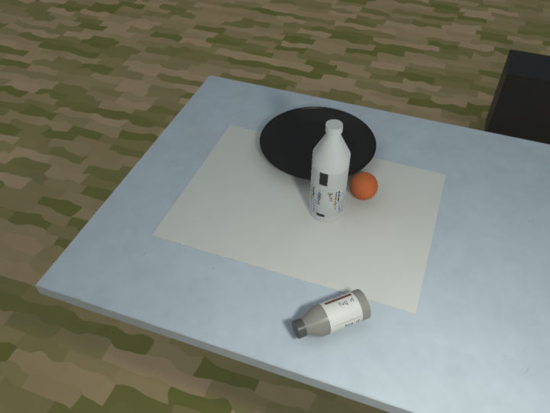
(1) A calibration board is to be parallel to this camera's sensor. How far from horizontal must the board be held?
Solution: 45°.
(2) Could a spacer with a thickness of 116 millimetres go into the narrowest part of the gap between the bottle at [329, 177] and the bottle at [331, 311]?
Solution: Yep.
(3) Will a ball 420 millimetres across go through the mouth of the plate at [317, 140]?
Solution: Nope.
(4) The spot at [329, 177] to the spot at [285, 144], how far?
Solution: 272 millimetres.
